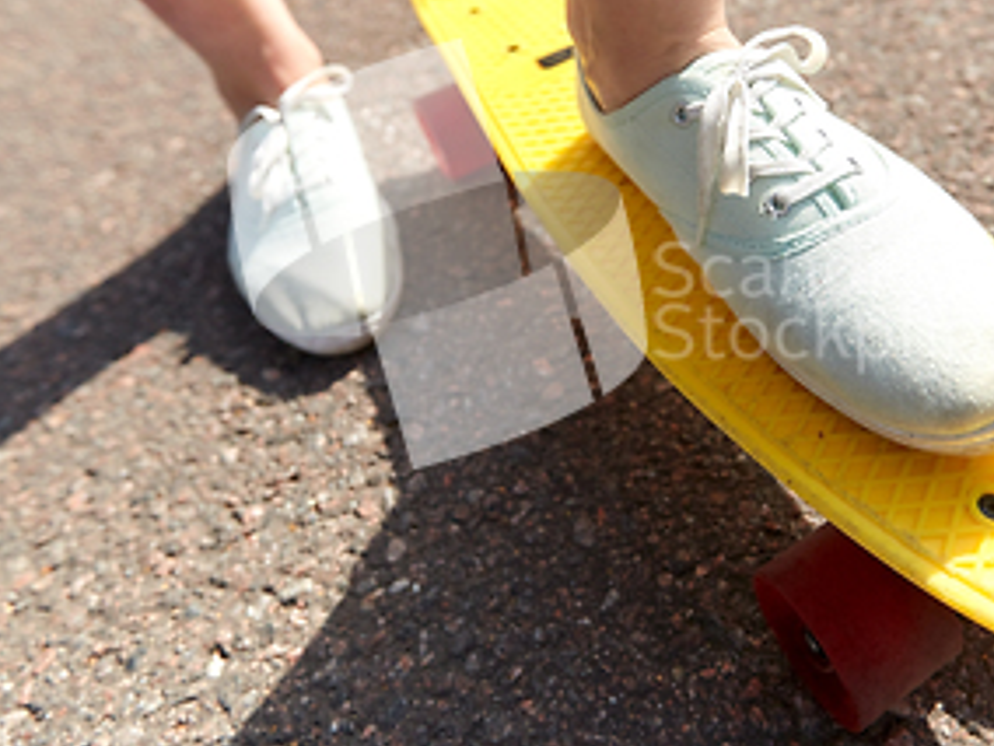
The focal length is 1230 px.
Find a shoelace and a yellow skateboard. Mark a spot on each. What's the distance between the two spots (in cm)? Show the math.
Shoelace: at (757, 124), depth ≈ 53.0 cm
Yellow skateboard: at (939, 523), depth ≈ 47.3 cm
Offset in the image plane ≈ 17.3 cm
Depth offset = 53.0 - 47.3 = 5.7 cm
Straight-line distance = √(offset in the image plane² + depth offset²) = √(17.3² + 5.7²) = 18.2 cm
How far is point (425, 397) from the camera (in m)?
0.642
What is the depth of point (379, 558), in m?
0.578
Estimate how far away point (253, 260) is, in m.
0.679
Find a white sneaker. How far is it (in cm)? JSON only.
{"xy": [838, 250], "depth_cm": 50.2}
